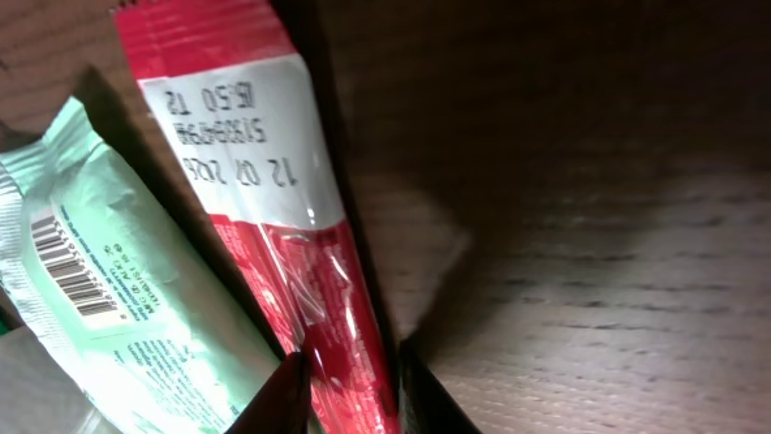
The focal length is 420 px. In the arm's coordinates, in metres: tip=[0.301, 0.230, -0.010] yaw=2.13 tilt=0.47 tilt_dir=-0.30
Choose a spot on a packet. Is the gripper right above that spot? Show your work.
Packet: at (133, 314)
Going straight down, the gripper lands at: (349, 387)
Gap right in the image ≈ -0.048 m
Gap up in the image ≈ 0.014 m
Image right, in the arm's axes = (cos(yaw), sin(yaw)) = (cos(2.13), sin(2.13)) = (-0.531, 0.848)
Image up, in the arm's axes = (-sin(yaw), cos(yaw)) = (-0.848, -0.531)
Move = gap right × image right + gap up × image up = -0.048 × (-0.531, 0.848) + 0.014 × (-0.848, -0.531) = (0.014, -0.048) m
New position = tip + move = (0.301, 0.230) + (0.014, -0.048) = (0.315, 0.182) m
Length of the move = √(0.014² + (-0.048)²) = 0.050 m
Lined up (within 0.02 m)? 0.050 ≥ 0.02, so no
